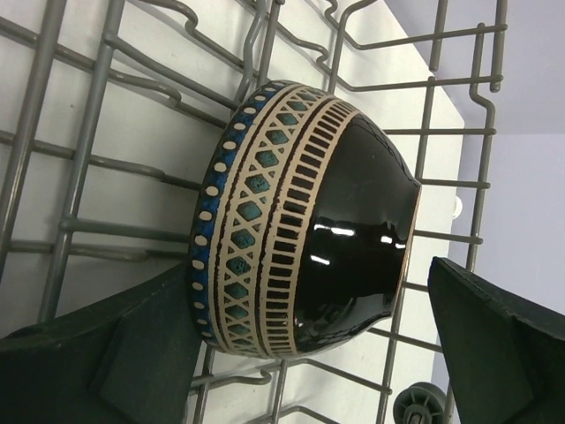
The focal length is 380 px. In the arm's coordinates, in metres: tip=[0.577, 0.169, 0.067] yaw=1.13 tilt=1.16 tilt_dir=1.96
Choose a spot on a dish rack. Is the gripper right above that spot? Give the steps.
Dish rack: at (4, 246)
Going straight down, the gripper lands at: (229, 242)
Offset right in the picture ~ -0.083 m
Offset up in the picture ~ 0.014 m
Picture right, in the arm's axes = (cos(yaw), sin(yaw)) = (cos(1.13), sin(1.13)) = (0.427, 0.904)
Picture up, in the arm's axes = (-sin(yaw), cos(yaw)) = (-0.904, 0.427)
Move = offset right * picture right + offset up * picture up = -0.083 * (0.427, 0.904) + 0.014 * (-0.904, 0.427) = (-0.048, -0.069) m
Goal = tip + move = (0.577, 0.169) + (-0.048, -0.069) = (0.529, 0.100) m
Length of the move = sqrt((-0.048)**2 + (-0.069)**2) = 0.084 m
Lined up (within 0.02 m)? 0.084 >= 0.02, so no
